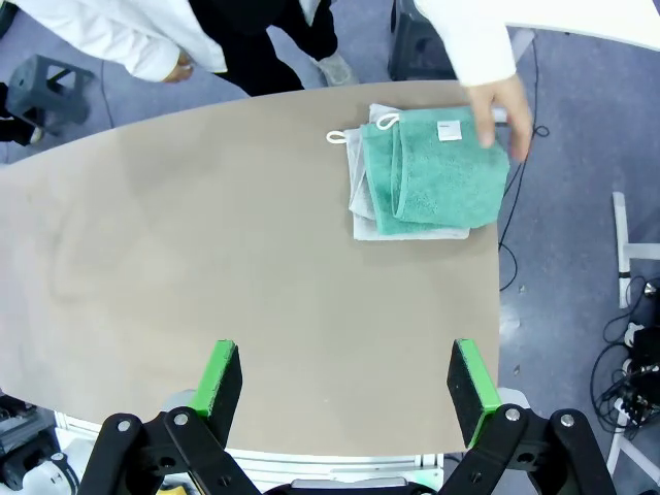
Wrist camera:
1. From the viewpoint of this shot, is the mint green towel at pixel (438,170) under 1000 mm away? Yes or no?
Yes
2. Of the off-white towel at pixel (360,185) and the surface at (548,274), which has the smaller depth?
The off-white towel at pixel (360,185)
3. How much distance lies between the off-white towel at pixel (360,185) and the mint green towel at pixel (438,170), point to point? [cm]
Roughly 12 cm
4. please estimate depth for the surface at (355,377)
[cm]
Roughly 56 cm
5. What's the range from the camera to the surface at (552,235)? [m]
Roughly 1.34 m
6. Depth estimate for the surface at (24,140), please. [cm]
Roughly 162 cm
